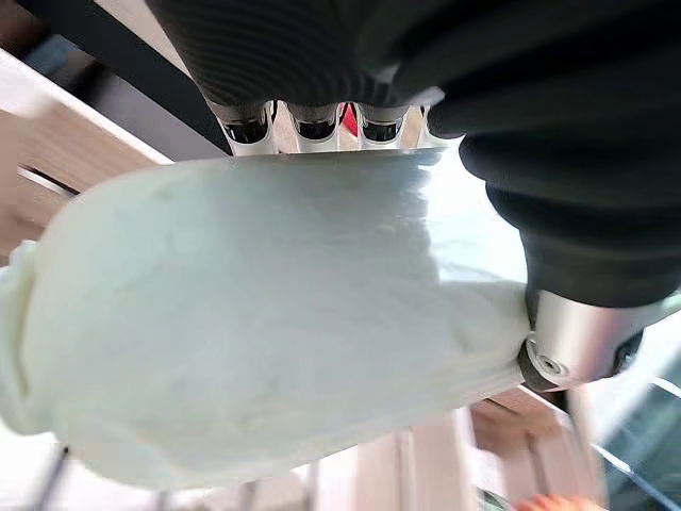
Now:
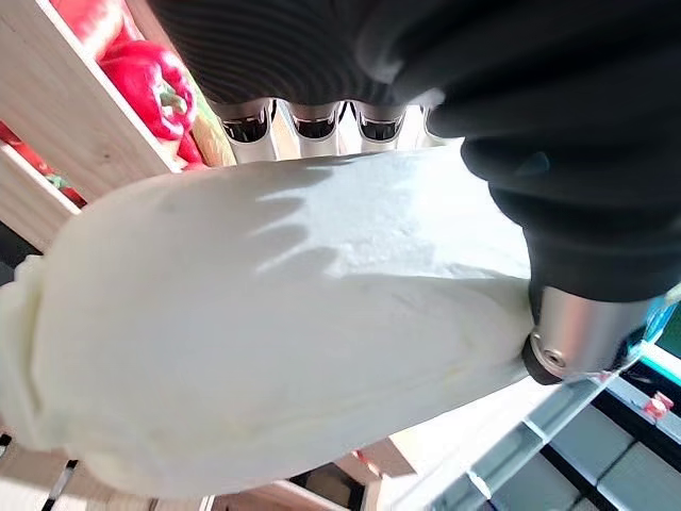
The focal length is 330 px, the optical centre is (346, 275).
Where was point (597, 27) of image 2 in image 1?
on the gripper
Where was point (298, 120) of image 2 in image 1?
on the gripper
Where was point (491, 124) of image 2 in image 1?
on the gripper
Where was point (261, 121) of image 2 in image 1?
on the gripper
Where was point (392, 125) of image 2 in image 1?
on the gripper
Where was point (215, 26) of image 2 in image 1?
on the gripper
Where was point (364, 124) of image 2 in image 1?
on the gripper
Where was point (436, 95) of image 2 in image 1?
on the gripper
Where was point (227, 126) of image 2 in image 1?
on the gripper
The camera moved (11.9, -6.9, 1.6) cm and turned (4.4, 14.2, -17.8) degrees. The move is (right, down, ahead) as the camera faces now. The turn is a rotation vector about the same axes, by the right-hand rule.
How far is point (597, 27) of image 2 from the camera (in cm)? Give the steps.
Same point in image 1: it moves with the camera, so can't triangulate
Depth ≈ 4.3 cm
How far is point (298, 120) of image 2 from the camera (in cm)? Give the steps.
Same point in image 1: it moves with the camera, so can't triangulate
Depth ≈ 11.6 cm
